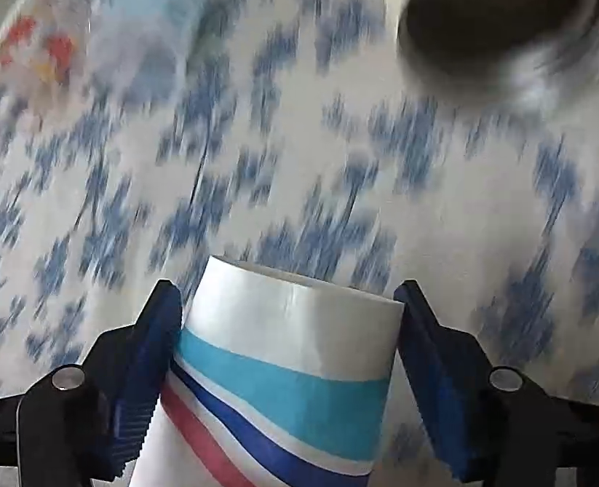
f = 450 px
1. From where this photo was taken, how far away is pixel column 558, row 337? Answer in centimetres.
13.5 cm
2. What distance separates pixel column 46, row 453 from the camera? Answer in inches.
2.3 in
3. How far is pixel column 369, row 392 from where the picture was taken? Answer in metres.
0.100 m
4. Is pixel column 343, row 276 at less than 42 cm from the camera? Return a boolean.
true
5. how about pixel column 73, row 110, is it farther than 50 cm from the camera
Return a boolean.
false
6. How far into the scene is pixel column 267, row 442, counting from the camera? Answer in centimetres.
9.2 cm
